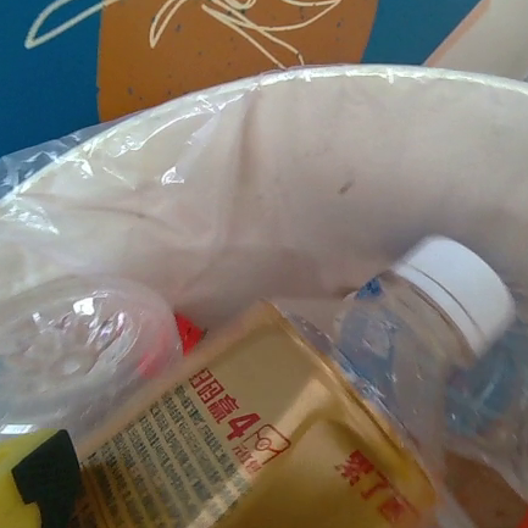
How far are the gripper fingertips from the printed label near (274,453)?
0.9 cm.

